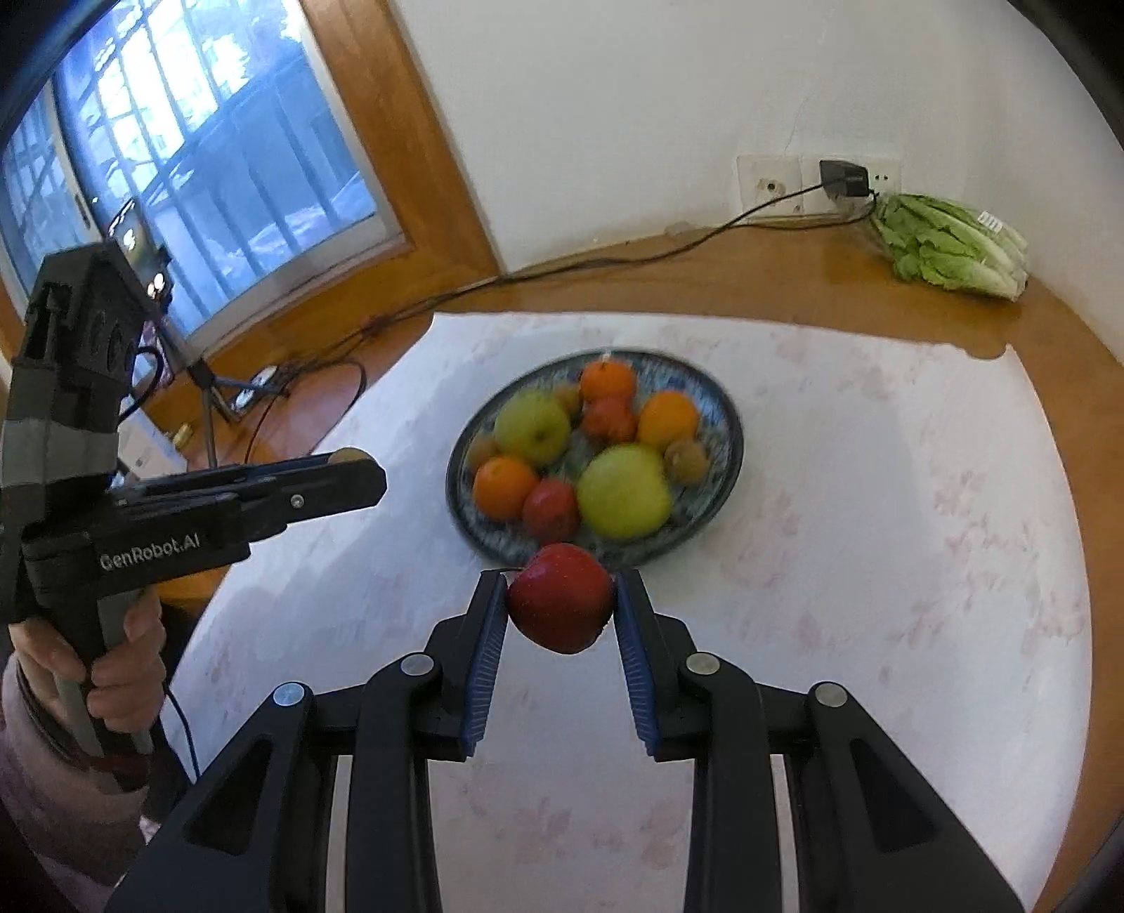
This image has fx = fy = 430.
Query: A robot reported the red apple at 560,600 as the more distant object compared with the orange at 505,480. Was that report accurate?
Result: No
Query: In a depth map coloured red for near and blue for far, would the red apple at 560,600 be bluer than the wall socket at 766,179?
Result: No
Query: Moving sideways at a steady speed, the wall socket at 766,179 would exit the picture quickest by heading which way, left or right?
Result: Right
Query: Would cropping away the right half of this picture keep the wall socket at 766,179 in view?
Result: No
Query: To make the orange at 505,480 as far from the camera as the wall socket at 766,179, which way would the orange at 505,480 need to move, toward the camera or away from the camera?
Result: Away from the camera
